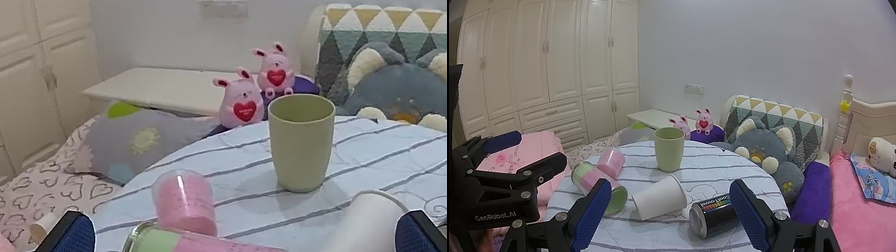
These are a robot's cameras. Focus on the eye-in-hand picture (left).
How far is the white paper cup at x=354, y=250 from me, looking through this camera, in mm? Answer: 269 millimeters
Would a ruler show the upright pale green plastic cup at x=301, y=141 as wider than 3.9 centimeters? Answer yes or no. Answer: yes
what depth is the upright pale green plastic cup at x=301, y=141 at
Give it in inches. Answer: 15.8 inches
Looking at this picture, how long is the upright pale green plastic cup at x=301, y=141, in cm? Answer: 12.2 centimeters
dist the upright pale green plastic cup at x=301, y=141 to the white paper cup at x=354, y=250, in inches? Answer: 6.1 inches
